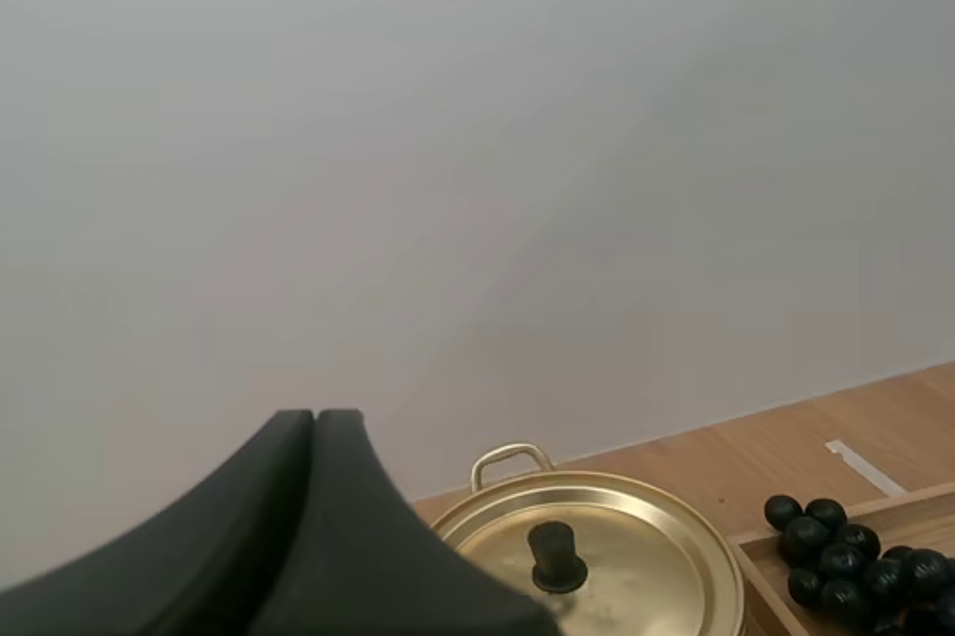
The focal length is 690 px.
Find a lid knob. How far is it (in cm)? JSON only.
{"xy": [561, 571], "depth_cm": 33.7}
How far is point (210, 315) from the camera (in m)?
0.507
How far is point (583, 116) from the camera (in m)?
0.484
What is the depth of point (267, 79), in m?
0.459
